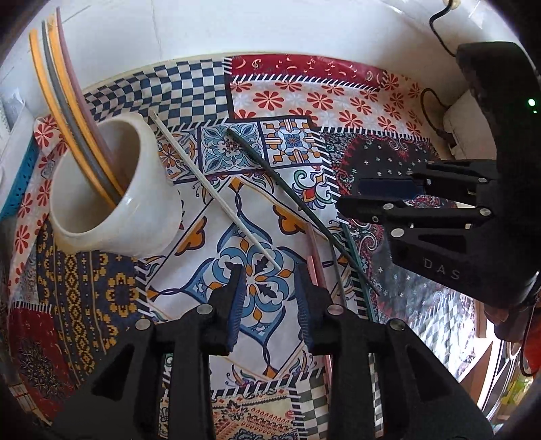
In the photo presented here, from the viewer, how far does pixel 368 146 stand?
24.4 cm

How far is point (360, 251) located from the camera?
19.8 centimetres

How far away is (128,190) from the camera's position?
8.7 cm

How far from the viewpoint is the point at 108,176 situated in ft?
0.377

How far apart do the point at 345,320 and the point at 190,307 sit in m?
0.138

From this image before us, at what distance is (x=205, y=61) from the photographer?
19.3 centimetres

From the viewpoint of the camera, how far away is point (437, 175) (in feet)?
0.385

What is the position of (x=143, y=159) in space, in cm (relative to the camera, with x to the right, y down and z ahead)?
(-6.8, -3.1, 9.3)

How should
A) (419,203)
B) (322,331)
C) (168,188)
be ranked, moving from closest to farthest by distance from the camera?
(322,331) < (168,188) < (419,203)

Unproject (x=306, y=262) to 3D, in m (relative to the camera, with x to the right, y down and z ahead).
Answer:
(0.032, 0.041, 0.187)

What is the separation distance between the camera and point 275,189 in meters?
0.201

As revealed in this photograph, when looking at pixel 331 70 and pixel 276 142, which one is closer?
pixel 276 142

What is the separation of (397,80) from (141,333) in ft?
1.443

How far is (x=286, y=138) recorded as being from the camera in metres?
0.223

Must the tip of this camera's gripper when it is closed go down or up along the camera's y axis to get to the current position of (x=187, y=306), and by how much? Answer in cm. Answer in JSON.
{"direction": "down", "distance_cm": 4.2}

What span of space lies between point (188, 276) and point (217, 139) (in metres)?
0.142

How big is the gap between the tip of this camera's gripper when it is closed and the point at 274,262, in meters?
0.046

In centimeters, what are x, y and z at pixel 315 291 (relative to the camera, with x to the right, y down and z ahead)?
(2.2, 3.5, 9.5)

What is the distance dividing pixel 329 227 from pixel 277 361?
0.138 m

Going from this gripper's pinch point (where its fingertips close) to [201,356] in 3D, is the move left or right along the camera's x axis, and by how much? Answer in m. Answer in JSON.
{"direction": "left", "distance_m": 0.022}

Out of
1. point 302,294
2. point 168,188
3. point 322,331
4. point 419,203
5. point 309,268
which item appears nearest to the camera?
point 322,331

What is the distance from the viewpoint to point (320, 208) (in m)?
0.205

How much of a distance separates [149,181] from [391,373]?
0.460 feet

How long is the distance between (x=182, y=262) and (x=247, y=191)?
9.0 centimetres

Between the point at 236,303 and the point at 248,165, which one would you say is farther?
the point at 248,165

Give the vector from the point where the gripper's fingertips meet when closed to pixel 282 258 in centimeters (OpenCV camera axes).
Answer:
(1.0, 0.1, 5.4)

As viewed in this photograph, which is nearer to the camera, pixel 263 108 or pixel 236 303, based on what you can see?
pixel 236 303
